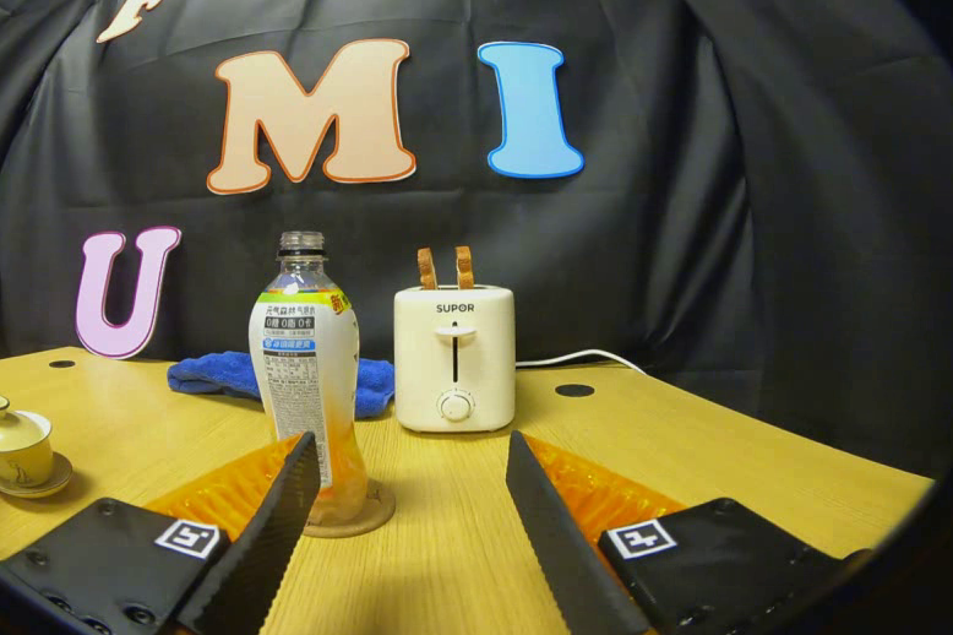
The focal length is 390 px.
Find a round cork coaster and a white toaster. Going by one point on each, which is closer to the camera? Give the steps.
Round cork coaster: pixel (375, 515), depth ≈ 23.8 cm
White toaster: pixel (451, 321), depth ≈ 39.6 cm
Depths: 23.8 < 39.6
Answer: round cork coaster
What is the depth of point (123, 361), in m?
0.628
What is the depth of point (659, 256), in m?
0.636
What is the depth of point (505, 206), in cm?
65.9
